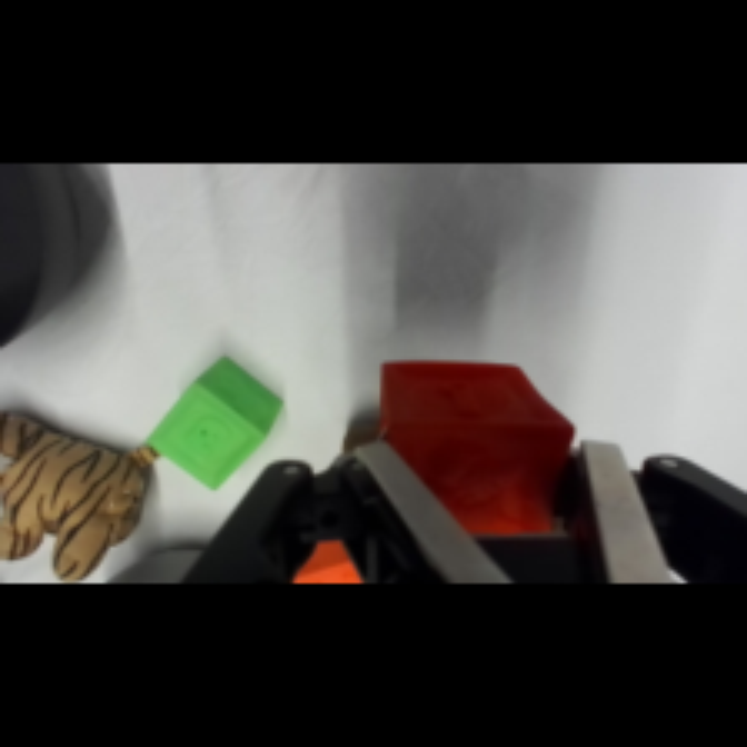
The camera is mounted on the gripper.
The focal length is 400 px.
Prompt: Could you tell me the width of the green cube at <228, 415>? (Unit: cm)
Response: Around 6.9 centimeters.

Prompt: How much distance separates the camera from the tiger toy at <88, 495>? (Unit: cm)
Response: Around 26.5 centimeters.

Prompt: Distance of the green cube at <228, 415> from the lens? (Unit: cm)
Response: Around 24.4 centimeters.

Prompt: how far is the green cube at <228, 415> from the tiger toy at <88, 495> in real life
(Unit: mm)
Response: Around 115 millimeters.

